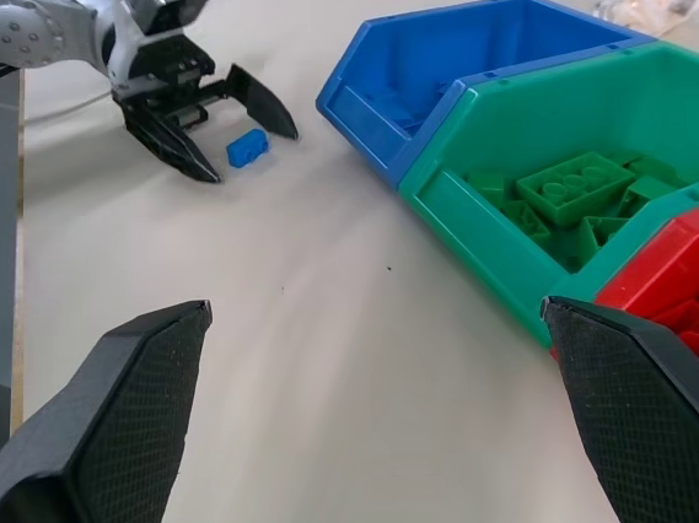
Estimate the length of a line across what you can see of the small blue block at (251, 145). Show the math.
True size ≈ 3.1 cm
Edge pixels: (228, 160), (265, 137)
Size in pixels = sqrt((265 - 228)^2 + (160 - 137)^2) = 44 px
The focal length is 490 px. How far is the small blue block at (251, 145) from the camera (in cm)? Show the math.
Depth = focal length * true size / size in pixels = 490 * 3.1 / 44 = 34.5 cm
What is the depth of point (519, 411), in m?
0.200
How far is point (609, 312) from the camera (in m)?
0.086
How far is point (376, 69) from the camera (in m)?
0.330
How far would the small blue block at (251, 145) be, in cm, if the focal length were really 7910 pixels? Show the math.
Depth = focal length * true size / size in pixels = 7910 * 3.1 / 44 = 557.3 cm
